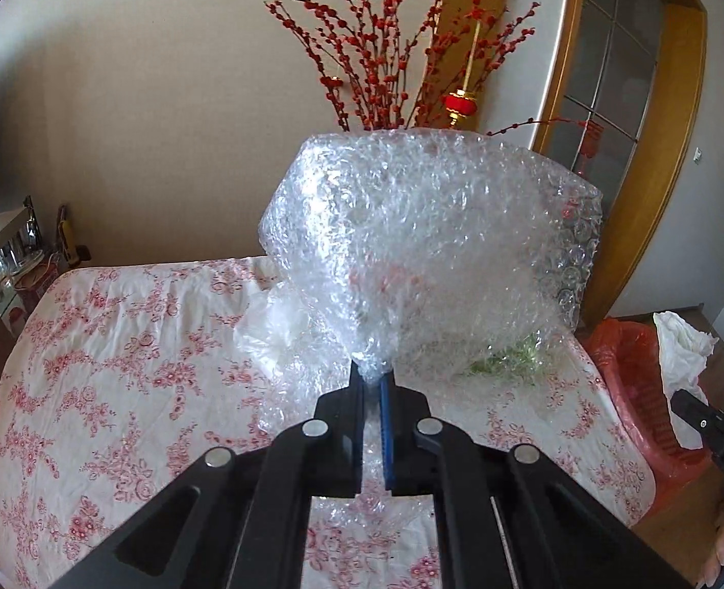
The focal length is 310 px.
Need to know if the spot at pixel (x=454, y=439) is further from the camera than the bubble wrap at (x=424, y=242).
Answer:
Nope
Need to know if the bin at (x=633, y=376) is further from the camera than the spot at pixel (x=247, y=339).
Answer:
Yep
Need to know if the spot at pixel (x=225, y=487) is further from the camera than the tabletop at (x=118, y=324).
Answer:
Nope
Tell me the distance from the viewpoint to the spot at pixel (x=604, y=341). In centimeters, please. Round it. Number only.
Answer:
33
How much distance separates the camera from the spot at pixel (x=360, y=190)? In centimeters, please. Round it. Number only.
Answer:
10
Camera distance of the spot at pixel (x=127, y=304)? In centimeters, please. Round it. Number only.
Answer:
27
